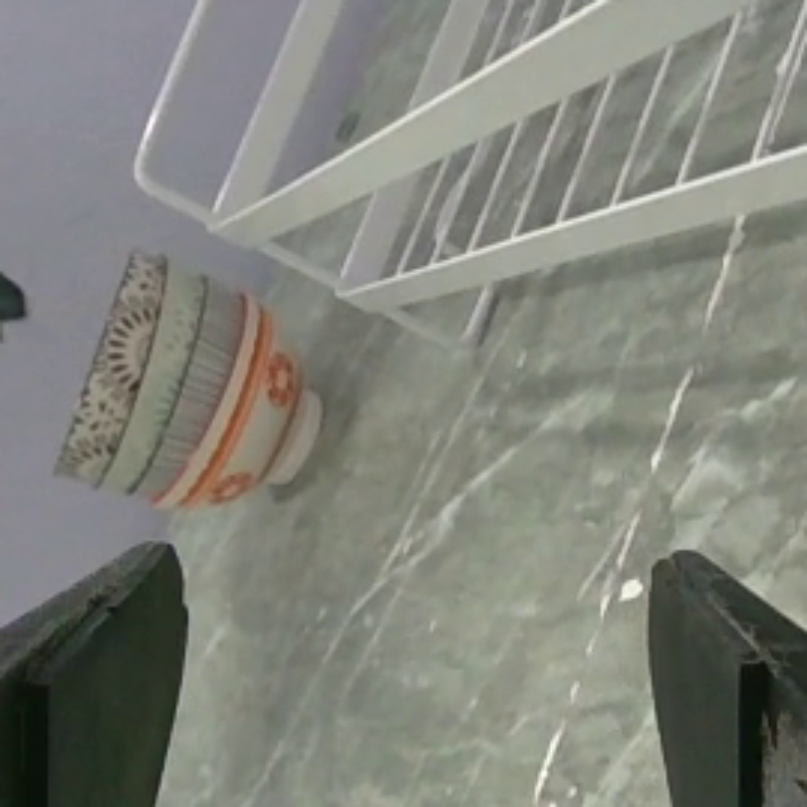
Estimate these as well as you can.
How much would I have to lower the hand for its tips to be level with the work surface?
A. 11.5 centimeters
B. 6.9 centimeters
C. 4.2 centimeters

A.

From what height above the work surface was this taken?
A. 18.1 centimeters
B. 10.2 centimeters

A.

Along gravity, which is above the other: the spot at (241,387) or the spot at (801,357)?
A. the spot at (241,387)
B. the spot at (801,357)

A.

